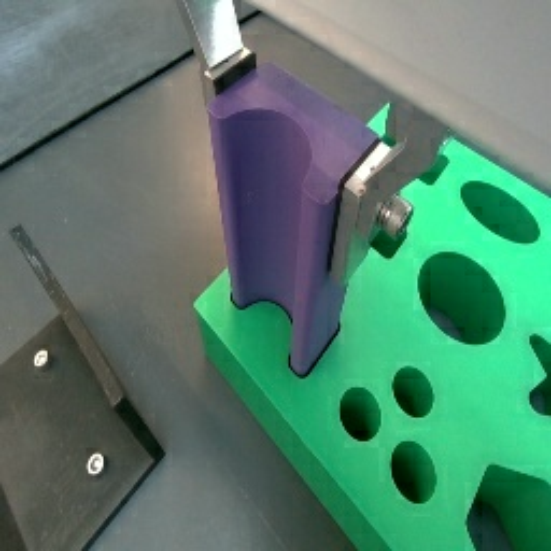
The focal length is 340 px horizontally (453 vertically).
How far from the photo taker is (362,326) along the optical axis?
19.5 cm

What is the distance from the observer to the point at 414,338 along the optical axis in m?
0.191

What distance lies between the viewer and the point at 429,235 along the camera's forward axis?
0.743ft

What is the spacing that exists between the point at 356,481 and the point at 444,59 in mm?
139

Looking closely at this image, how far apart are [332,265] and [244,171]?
48 mm

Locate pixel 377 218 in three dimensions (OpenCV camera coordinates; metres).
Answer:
(0.036, -0.014, 0.111)

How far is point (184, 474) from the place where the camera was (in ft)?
0.669

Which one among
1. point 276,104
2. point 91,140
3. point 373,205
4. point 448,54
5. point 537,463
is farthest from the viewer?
point 91,140

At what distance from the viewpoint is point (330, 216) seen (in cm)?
10.8

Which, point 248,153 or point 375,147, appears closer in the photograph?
point 375,147

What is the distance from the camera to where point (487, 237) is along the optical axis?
8.90 inches

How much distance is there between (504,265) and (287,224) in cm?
15.7

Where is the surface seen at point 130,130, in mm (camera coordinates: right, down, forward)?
(-150, -118, 361)

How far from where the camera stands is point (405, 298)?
0.668ft

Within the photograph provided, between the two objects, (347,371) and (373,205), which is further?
(347,371)

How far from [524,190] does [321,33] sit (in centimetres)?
24.3

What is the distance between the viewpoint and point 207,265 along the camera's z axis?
10.91 inches

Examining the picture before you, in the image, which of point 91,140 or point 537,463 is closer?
point 537,463

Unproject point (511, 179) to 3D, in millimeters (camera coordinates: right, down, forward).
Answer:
(184, -55, 253)

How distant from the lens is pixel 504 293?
205 millimetres

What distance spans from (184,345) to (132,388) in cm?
4.0

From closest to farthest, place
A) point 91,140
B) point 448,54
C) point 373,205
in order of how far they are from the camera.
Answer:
point 448,54 → point 373,205 → point 91,140

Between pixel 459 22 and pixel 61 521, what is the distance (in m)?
0.239
